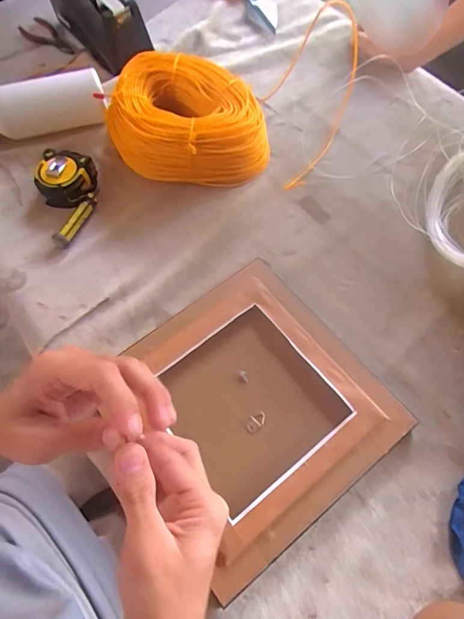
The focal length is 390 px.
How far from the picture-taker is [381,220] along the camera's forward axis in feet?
1.686

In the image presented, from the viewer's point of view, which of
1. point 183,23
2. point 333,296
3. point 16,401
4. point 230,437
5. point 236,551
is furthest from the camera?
point 183,23

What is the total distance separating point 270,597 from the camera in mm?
348

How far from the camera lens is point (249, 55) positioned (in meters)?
0.641

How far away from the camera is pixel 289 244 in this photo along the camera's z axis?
0.504 m

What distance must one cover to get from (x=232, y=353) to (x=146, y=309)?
119mm

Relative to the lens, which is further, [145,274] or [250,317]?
[145,274]

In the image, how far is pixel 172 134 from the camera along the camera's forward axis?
0.477m

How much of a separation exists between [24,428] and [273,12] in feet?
2.486

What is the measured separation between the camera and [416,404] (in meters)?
0.412

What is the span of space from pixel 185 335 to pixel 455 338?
1.015ft

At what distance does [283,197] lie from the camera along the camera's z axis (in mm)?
534

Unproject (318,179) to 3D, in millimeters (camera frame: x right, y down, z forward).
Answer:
(120, -179, 539)

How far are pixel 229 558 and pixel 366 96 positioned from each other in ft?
2.086

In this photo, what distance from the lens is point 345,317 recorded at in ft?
1.520

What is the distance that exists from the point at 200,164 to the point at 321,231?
177 mm

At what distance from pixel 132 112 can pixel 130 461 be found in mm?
435

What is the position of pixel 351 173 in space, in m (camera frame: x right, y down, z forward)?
(0.165, -0.188, 0.541)

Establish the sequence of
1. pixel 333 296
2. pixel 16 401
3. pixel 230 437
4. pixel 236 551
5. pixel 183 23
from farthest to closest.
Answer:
pixel 183 23 → pixel 333 296 → pixel 230 437 → pixel 236 551 → pixel 16 401

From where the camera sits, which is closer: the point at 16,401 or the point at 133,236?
the point at 16,401

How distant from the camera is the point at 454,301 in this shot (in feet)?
1.513

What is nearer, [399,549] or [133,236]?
[399,549]

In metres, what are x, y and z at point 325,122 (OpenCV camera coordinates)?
(0.138, -0.276, 0.578)
